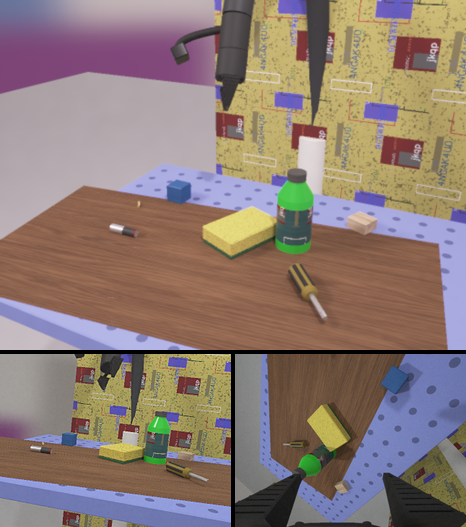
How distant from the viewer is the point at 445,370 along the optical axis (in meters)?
0.189

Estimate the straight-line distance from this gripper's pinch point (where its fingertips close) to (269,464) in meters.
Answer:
0.615

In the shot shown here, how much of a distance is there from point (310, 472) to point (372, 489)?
20.4cm

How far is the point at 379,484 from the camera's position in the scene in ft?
1.107

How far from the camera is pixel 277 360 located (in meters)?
0.314

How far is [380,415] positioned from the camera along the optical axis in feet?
0.851

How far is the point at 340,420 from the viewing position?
0.306 meters

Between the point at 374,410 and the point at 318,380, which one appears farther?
the point at 318,380

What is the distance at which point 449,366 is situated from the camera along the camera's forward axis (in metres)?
0.186

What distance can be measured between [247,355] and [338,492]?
224.0 cm

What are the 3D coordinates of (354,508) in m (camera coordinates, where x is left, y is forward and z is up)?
(-0.013, 0.429, -0.262)

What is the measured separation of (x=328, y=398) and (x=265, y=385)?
24.9cm

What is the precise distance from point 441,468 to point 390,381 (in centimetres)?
62.2

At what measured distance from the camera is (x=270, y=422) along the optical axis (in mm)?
433

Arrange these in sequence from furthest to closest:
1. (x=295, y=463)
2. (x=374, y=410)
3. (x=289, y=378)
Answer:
1. (x=295, y=463)
2. (x=289, y=378)
3. (x=374, y=410)

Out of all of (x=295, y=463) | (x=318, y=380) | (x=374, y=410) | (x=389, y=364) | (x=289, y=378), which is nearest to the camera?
(x=389, y=364)

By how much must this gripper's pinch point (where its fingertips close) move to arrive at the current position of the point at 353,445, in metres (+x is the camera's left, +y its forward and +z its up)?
(-0.017, 0.212, 0.021)

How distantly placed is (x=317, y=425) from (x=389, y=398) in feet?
0.631

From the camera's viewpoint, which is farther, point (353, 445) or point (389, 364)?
point (353, 445)

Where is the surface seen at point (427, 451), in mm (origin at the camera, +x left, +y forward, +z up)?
(-172, 249, -26)

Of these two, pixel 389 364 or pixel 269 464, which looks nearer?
pixel 389 364

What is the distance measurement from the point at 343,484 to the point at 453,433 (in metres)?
0.755

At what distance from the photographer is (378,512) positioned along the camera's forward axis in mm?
1679

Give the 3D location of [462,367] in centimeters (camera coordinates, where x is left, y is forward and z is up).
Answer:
(-18.2, 18.0, 11.9)

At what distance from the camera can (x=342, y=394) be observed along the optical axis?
10.83 inches

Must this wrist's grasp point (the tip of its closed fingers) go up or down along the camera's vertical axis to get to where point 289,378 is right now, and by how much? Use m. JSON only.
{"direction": "up", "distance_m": 0.215}

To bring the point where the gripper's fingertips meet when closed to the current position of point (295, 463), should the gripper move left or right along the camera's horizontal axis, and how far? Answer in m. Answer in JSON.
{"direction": "left", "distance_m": 0.226}
